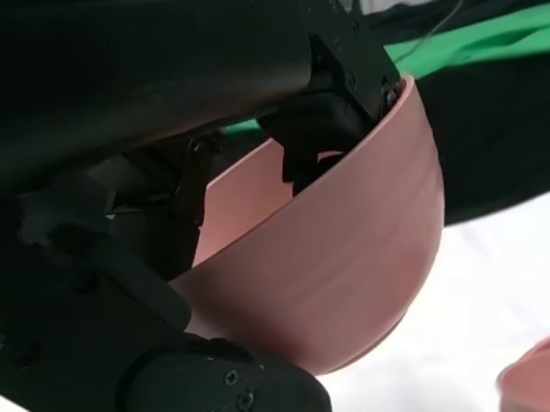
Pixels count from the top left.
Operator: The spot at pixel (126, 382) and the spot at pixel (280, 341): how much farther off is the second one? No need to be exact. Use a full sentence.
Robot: Taking the spot at pixel (126, 382) as the reference, the spot at pixel (280, 341) is farther away by 0.03 m.
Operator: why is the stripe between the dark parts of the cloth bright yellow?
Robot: it's not yellow, it's green
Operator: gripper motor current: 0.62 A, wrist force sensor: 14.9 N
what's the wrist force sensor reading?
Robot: 14.9 N
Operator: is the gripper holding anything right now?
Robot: yes, it seems to be gripping a pink bowl by its rim.
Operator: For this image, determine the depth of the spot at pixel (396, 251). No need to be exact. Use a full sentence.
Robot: In this image, the depth of the spot at pixel (396, 251) is roughly 0.14 m.
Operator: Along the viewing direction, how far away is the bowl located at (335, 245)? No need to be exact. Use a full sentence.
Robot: The estimated depth of the bowl located at (335, 245) from the camera is 0.12 m.
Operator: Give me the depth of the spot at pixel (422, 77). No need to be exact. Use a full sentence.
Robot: Measured from the camera, the spot at pixel (422, 77) is 0.71 m away.
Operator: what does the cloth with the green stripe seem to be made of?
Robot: it looks like some kind of fabric.
